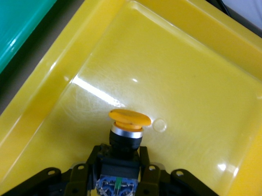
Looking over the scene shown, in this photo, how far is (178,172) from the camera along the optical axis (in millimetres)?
108

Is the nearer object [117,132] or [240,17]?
[117,132]

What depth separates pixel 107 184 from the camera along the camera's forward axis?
0.430 feet

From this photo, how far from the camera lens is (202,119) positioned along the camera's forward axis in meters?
0.185

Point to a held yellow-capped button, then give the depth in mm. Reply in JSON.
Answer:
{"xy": [127, 128], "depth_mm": 131}

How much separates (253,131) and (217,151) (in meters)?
0.054

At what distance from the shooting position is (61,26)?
0.173 m

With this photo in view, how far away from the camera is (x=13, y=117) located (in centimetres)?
13.5

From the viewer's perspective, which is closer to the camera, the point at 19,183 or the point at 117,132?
the point at 117,132

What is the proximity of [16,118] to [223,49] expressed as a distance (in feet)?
0.747

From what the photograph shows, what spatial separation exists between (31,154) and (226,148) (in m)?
0.215

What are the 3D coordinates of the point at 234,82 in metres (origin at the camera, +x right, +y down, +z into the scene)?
(0.126, -0.020, 0.194)

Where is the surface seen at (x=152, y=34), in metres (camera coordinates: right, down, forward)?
(0.024, -0.076, 0.185)

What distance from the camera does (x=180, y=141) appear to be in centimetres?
18.0

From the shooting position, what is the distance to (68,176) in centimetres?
11.3

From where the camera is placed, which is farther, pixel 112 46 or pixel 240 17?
pixel 240 17

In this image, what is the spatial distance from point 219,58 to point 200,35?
38mm

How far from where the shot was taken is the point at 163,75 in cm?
18.3
